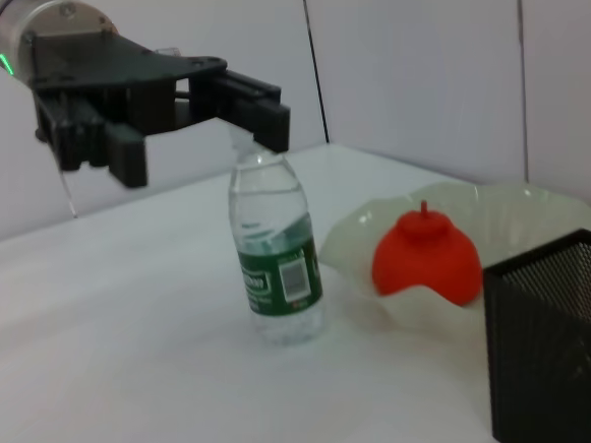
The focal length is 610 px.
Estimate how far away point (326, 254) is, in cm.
49.2
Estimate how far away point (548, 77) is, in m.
0.607
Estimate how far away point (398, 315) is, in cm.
44.7
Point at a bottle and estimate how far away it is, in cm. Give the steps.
Location: (270, 216)
Edge pixels: (237, 249), (311, 231)
Size in pixels = sqrt((311 - 237)^2 + (249 - 231)^2) = 76 px
Actual size: about 5.6 cm
Depth = focal length * actual size / size in pixels = 610 * 5.6 / 76 = 44.9 cm
